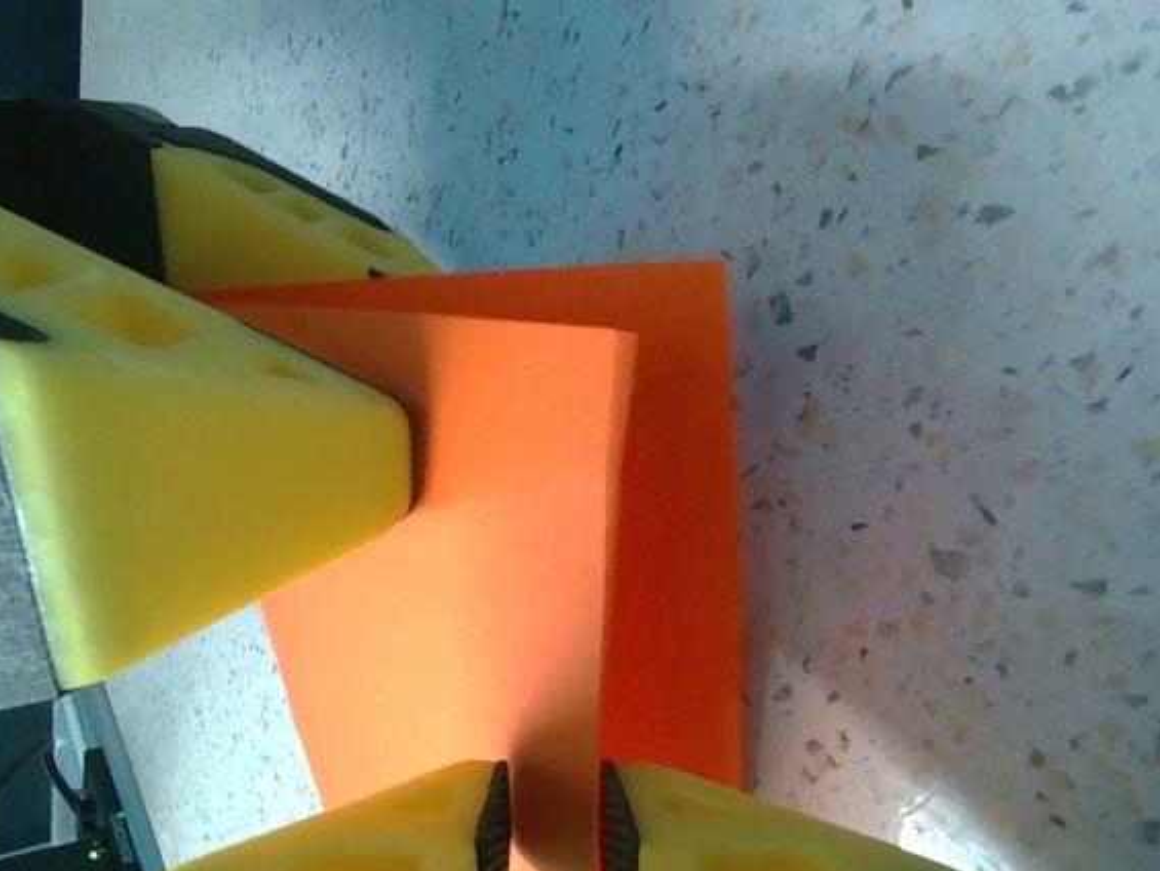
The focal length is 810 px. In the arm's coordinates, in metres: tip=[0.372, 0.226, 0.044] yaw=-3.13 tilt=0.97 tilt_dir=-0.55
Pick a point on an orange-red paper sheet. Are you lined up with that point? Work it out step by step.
Orange-red paper sheet: at (450, 641)
Going straight down, the gripper lands at: (559, 798)
Error right in the picture: about -0.013 m
Error up in the picture: about 0.017 m
Picture right, in the arm's axes = (cos(yaw), sin(yaw)) = (cos(-3.13), sin(-3.13)) = (-1.000, -0.012)
Picture up, in the arm's axes = (-sin(yaw), cos(yaw)) = (0.012, -1.000)
Move = error right * picture right + error up * picture up = -0.013 * (-1.000, -0.012) + 0.017 * (0.012, -1.000) = (0.013, -0.017) m
Target = tip + move = (0.372, 0.226) + (0.013, -0.017) = (0.385, 0.209) m
Length of the move = sqrt(0.013^2 + (-0.017)^2) = 0.021 m
Lined up (within 0.02 m)? 0.021 >= 0.02, so no
